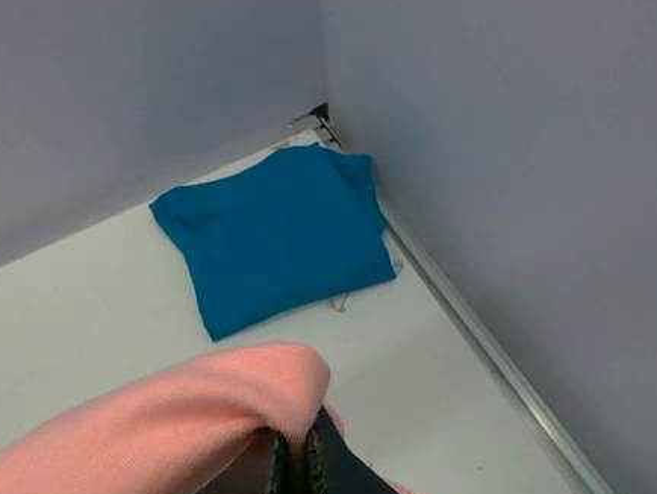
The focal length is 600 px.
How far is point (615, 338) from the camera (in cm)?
46.9
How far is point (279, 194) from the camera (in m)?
0.707
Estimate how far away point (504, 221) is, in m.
0.541
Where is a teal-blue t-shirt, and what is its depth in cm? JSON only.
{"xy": [274, 237], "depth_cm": 67.5}
